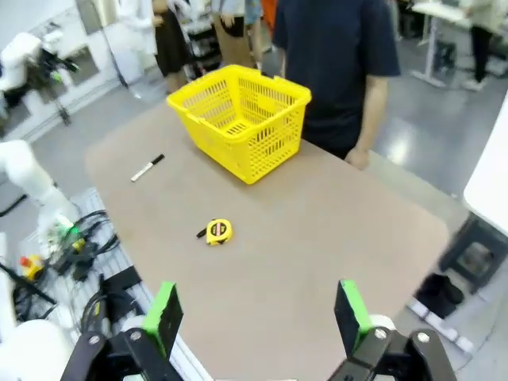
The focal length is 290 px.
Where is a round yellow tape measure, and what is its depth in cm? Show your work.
Location: (217, 232)
Opposite edges: (207, 242), (229, 222)
Apparent span = sqrt((229 - 207)**2 + (242 - 222)**2) = 30 px
Actual span ~ 7.0 cm
Distance from the camera = focal length * actual span / apparent span = 290 * 7.0 / 30 = 67.7 cm
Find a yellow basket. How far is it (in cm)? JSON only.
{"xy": [242, 115], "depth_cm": 94.9}
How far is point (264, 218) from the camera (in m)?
0.678
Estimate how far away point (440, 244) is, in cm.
54.8
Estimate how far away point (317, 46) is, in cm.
74.4
